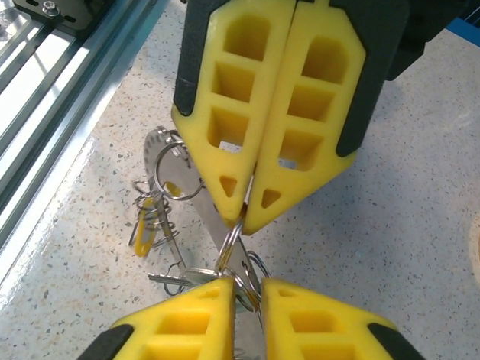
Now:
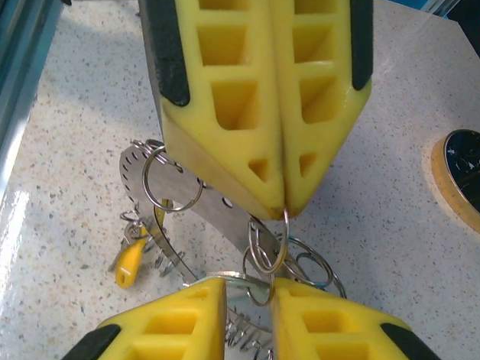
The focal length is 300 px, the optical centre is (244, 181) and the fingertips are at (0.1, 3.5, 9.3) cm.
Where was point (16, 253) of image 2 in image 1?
[80, 195]
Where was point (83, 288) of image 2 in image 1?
[122, 242]
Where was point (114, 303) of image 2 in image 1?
[142, 263]
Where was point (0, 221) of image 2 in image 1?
[75, 165]
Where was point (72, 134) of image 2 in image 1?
[150, 107]
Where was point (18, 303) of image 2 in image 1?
[71, 236]
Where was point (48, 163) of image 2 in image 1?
[125, 127]
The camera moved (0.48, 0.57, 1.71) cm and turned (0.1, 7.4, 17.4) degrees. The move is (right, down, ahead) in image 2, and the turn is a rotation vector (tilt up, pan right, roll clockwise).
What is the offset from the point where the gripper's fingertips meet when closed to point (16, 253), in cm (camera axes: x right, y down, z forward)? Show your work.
In image 1: (80, 195)
Lens distortion: small
Without the rotation = (80, 195) rotated by (-0.1, -7.4, -17.4) degrees = (39, 255)
Disparity in x = 39 - 16 = 23 px
Pixels from centre = 39 - 244 = -205 px
Depth = (focal length * move right - pixels from centre * move ahead) / disparity = (300 * 0.48 - (-205) * 1.71) / 23 = (144 - (-350.55)) / 23 = 494.55 / 23 = 21.5 cm
Right of the camera ≈ -16.5 cm
Down from the camera ≈ 5.2 cm
Offset = (right, down, depth) - fingertips = (-16.5, 5.2, 21.5) - (0.1, 3.5, 9.3) = (-16.6, 1.7, 12.2) cm
Between the fingers? no
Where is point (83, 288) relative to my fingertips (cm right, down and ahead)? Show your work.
In image 1: (122, 242)
Lens distortion: small
Without the rotation = (122, 242) rotated by (-0.1, -7.4, -17.4) degrees = (101, 288)
Disparity in x = 101 - 83 = 18 px
Pixels from centre = 101 - 244 = -143 px
Depth = (focal length * move right - pixels from centre * move ahead) / disparity = (300 * 0.48 - (-143) * 1.71) / 18 = (144 - (-244.53)) / 18 = 388.53 / 18 = 21.6 cm
Right of the camera = (x - centre x) * depth / focal length = (83 - 244) * 21.6 / 300 = -11.6 cm
Down from the camera = (y - centre y) * depth / focal length = (288 - 181) * 21.6 / 300 = 7.7 cm
Offset = (right, down, depth) - fingertips = (-11.6, 7.7, 21.6) - (0.1, 3.5, 9.3) = (-11.7, 4.2, 12.3) cm
Between the fingers? no
